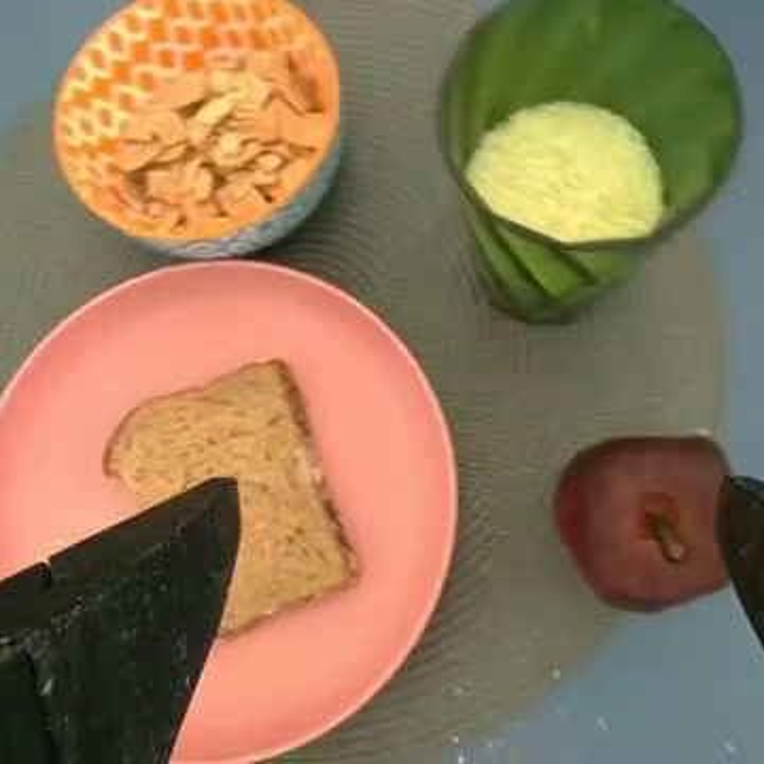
[request] hey, could you tell me where the green cup is compared to the gripper's fingertips? i'd like x, y, z in cm, with the camera's axes being x right, y down, z forward.
[reply] (5.5, -10.5, 14.0)
